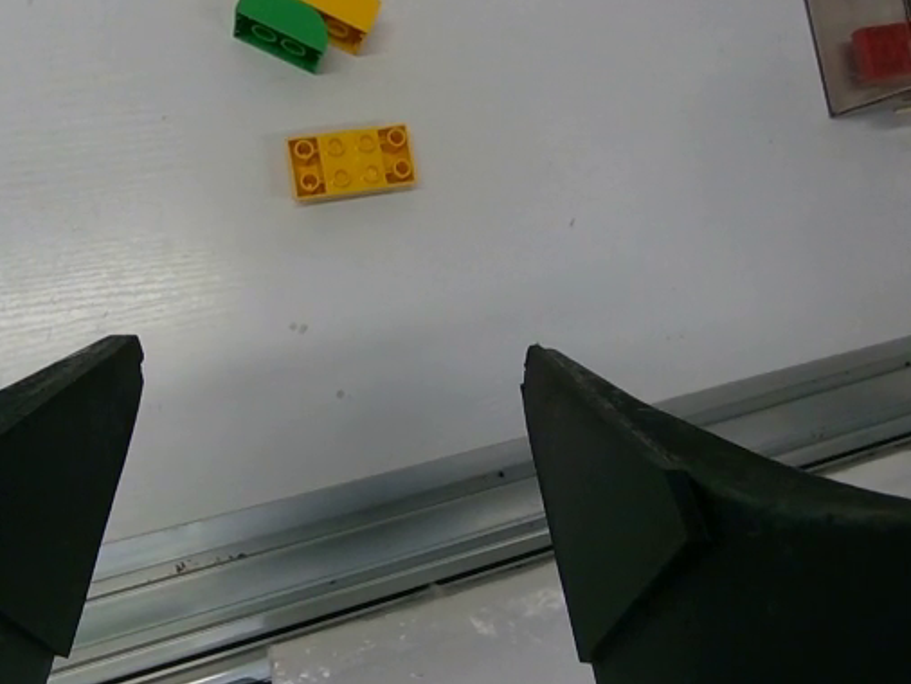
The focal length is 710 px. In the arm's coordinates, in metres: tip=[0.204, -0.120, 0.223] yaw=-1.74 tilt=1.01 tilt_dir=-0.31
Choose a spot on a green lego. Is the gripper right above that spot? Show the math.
Green lego: at (278, 22)
Where the gripper would land: (253, 360)
Gap right in the picture ≈ 0.005 m
Gap up in the picture ≈ 0.162 m
Picture right, in the arm's axes = (cos(yaw), sin(yaw)) = (cos(-1.74), sin(-1.74)) = (-0.168, -0.986)
Picture up, in the arm's axes = (-sin(yaw), cos(yaw)) = (0.986, -0.168)
Move = gap right × picture right + gap up × picture up = 0.005 × (-0.168, -0.986) + 0.162 × (0.986, -0.168) = (0.159, -0.032) m
New position = tip + move = (0.204, -0.120) + (0.159, -0.032) = (0.363, -0.152) m
Distance to move = √(0.159² + (-0.032)²) = 0.162 m
Lined up (within 0.02 m)? 0.162 ≥ 0.02, so no
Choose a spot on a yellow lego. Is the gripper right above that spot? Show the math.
Yellow lego: at (350, 8)
Where the gripper would land: (253, 360)
Gap right in the picture ≈ 0.040 m
Gap up in the picture ≈ 0.173 m
Picture right, in the arm's axes = (cos(yaw), sin(yaw)) = (cos(-1.74), sin(-1.74)) = (-0.168, -0.986)
Picture up, in the arm's axes = (-sin(yaw), cos(yaw)) = (0.986, -0.168)
Move = gap right × picture right + gap up × picture up = 0.040 × (-0.168, -0.986) + 0.173 × (0.986, -0.168) = (0.164, -0.069) m
New position = tip + move = (0.204, -0.120) + (0.164, -0.069) = (0.368, -0.189) m
Distance to move = √(0.164² + (-0.069)²) = 0.178 m
Lined up (within 0.02 m)? 0.178 ≥ 0.02, so no
